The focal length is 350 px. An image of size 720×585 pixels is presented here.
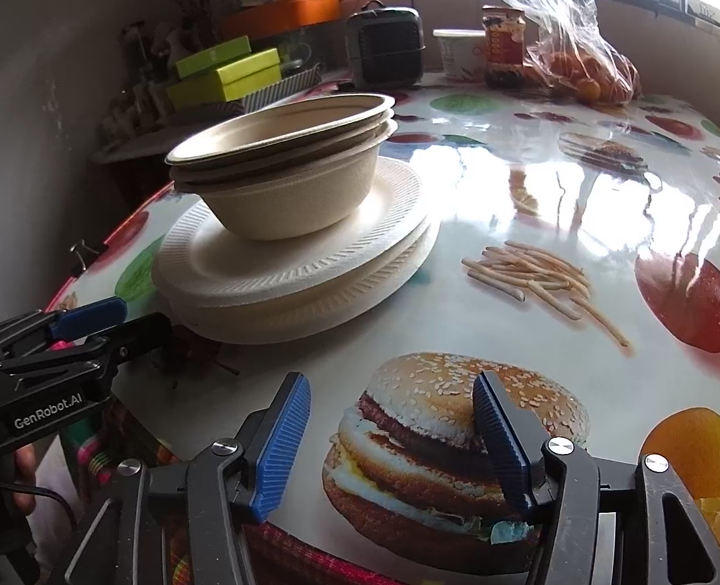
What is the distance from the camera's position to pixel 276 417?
0.304 feet

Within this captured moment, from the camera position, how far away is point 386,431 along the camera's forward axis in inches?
4.73

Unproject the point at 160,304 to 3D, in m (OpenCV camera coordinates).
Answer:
(-0.133, 0.008, 0.202)

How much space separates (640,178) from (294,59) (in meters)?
0.738

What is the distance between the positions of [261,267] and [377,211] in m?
0.069

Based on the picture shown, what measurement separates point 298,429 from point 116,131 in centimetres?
113.2

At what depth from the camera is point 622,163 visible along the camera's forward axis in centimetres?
22.8

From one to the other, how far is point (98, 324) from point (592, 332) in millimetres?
280

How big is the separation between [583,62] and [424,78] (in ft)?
0.904

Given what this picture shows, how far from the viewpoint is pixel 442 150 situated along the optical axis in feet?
0.900

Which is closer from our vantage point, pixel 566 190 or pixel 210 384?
pixel 210 384

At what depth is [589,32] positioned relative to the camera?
335 millimetres

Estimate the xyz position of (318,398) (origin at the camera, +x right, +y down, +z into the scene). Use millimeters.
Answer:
(-17, 43, 135)

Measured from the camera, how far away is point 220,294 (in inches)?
5.43

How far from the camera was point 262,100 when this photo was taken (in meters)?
0.551

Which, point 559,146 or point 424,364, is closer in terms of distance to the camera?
point 424,364

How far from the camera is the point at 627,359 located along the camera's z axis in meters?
0.114

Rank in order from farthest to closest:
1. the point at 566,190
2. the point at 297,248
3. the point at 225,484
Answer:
the point at 566,190, the point at 297,248, the point at 225,484

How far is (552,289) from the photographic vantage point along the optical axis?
15.0cm

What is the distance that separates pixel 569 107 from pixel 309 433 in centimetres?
47.5

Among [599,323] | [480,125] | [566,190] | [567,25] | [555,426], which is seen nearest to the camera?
[555,426]

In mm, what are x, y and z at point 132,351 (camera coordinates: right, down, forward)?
(-115, 30, 144)

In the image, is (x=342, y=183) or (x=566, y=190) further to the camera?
(x=566, y=190)
